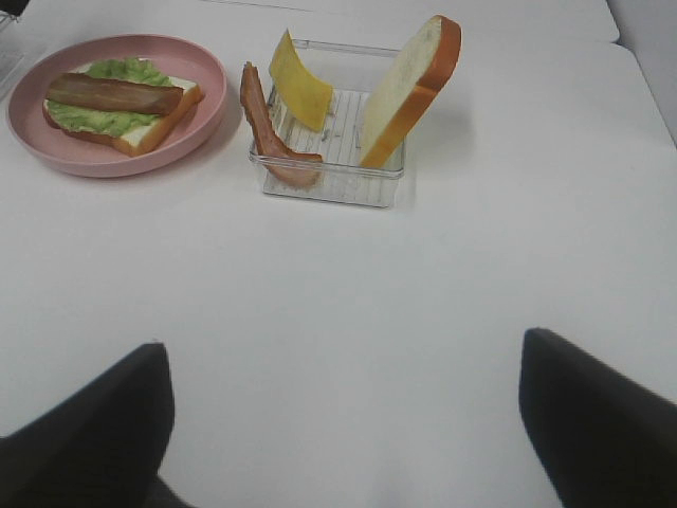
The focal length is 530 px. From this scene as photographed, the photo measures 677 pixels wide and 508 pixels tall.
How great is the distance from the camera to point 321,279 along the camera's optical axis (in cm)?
42.3

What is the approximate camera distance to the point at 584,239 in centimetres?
46.1

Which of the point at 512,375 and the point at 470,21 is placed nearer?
the point at 512,375

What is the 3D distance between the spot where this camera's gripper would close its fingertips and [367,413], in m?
0.25

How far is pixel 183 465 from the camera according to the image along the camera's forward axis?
332mm

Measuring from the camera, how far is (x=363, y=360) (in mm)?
380

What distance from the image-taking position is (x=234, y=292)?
413mm

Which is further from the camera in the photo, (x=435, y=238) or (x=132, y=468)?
(x=435, y=238)

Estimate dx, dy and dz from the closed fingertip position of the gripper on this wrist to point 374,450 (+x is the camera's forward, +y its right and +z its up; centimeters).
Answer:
(22.0, 2.3, -10.8)

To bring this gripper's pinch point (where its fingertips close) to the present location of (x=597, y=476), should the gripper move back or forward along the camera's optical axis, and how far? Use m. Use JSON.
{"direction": "back", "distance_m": 0.030}

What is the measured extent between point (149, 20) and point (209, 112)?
213 millimetres

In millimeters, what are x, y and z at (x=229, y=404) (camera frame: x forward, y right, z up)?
(357, -74, -115)

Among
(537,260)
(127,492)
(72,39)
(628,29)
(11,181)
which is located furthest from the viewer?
(628,29)

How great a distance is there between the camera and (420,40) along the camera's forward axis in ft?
1.51

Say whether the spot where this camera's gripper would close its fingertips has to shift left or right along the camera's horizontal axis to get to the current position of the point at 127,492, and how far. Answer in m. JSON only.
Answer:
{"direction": "left", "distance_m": 0.038}

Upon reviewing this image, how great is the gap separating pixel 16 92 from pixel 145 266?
24.1 cm

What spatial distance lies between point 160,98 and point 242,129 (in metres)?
0.08

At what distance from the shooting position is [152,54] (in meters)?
0.59

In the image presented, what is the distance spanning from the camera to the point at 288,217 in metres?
0.46

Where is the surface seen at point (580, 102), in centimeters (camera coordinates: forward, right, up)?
(58.6, 26.6, 14.5)

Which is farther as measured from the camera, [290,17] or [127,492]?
[290,17]

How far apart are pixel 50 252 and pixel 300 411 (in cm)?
24.4

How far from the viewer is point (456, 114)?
0.56m

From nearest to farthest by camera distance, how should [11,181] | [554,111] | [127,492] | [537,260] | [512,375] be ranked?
1. [127,492]
2. [512,375]
3. [537,260]
4. [11,181]
5. [554,111]

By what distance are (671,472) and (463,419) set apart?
0.991 feet

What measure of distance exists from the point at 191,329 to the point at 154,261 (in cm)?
7.3

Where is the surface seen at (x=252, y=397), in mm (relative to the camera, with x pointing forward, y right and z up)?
(360, -59, -111)
